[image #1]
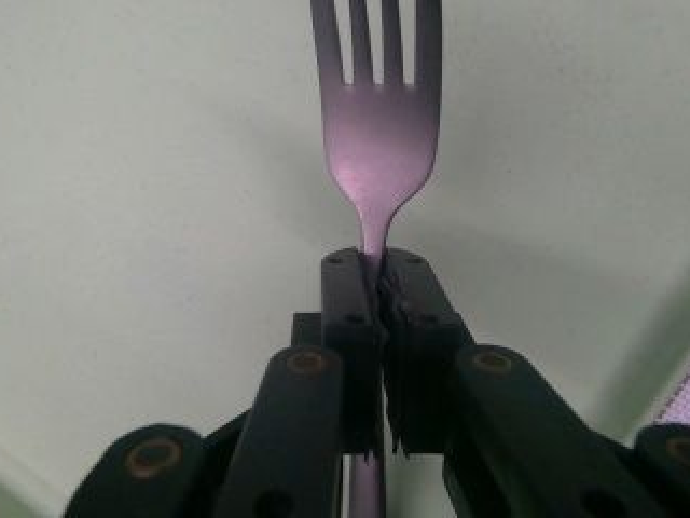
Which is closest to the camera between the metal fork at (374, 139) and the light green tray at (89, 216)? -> metal fork
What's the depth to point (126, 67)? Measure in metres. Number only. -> 0.155
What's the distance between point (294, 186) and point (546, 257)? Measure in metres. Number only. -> 0.076
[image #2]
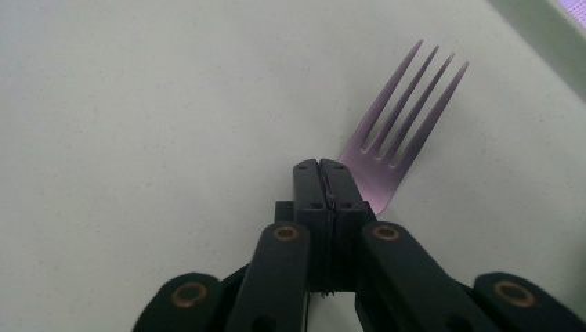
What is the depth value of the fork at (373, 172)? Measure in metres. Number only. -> 0.098
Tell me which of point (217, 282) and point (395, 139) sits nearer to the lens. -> point (217, 282)
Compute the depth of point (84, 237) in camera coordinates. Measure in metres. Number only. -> 0.116
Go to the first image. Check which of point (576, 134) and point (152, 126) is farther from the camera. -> point (152, 126)
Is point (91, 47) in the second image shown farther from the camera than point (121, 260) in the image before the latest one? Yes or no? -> No
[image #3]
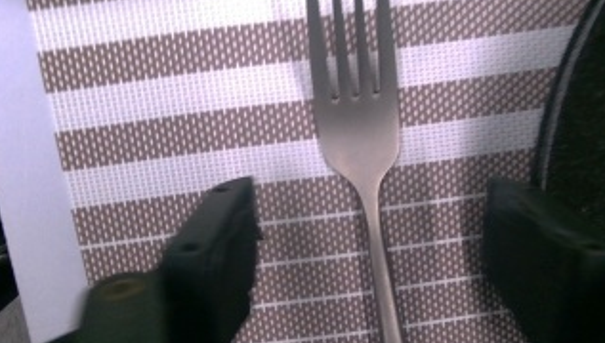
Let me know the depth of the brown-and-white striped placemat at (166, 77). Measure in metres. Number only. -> 0.121
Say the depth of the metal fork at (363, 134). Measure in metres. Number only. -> 0.118
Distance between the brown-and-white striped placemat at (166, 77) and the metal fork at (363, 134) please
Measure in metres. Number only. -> 0.058
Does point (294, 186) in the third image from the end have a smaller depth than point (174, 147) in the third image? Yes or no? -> No
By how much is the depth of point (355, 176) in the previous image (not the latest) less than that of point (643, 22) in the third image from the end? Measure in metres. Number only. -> 0.030
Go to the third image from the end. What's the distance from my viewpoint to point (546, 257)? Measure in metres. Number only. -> 0.131
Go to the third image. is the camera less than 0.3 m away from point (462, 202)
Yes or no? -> Yes
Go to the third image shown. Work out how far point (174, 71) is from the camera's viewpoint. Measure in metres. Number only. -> 0.121
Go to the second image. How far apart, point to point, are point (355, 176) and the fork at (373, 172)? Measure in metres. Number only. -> 0.008
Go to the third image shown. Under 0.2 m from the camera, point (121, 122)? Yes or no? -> Yes
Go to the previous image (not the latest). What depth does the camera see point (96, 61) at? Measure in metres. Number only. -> 0.127
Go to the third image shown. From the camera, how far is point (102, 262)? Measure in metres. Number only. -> 0.130
